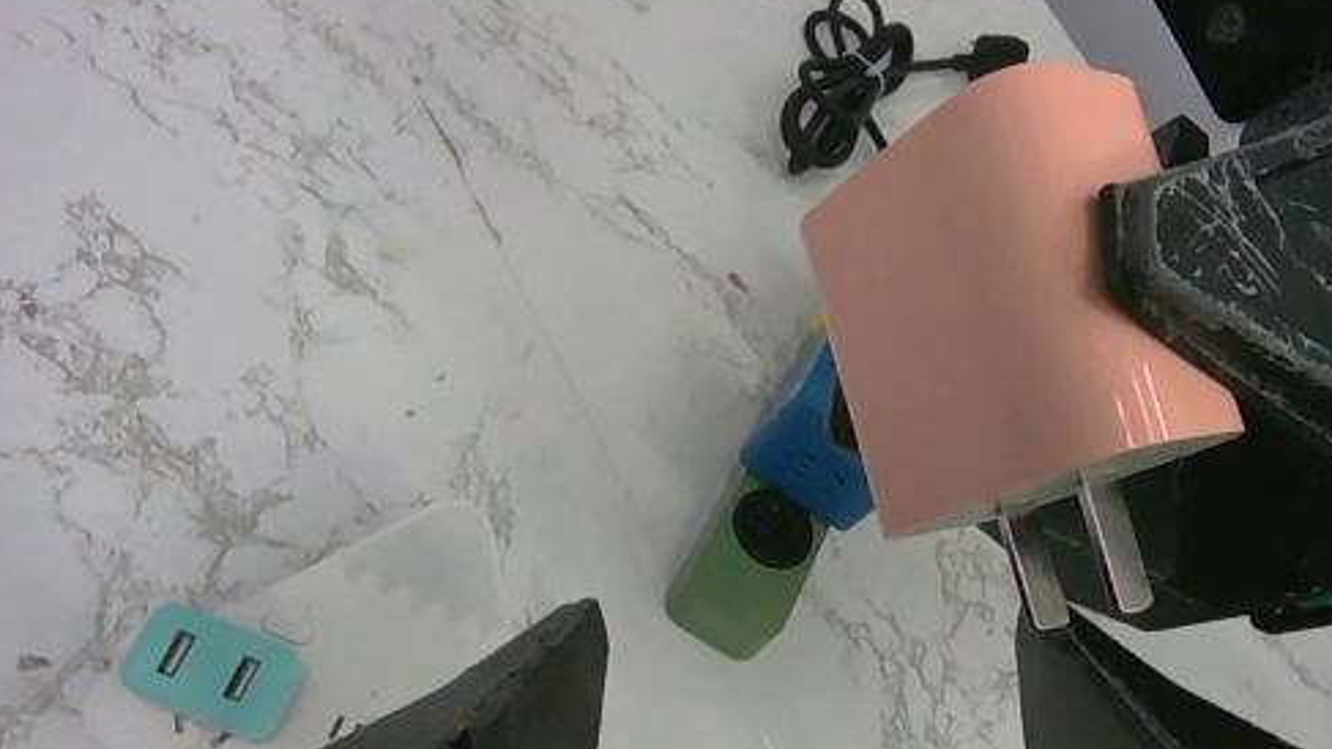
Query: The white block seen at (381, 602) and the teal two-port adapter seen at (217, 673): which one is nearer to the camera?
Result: the teal two-port adapter
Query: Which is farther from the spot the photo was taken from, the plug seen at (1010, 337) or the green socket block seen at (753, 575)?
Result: the green socket block
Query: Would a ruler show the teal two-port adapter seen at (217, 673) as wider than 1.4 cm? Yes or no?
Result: yes
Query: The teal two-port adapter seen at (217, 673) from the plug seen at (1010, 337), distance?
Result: about 27.1 cm
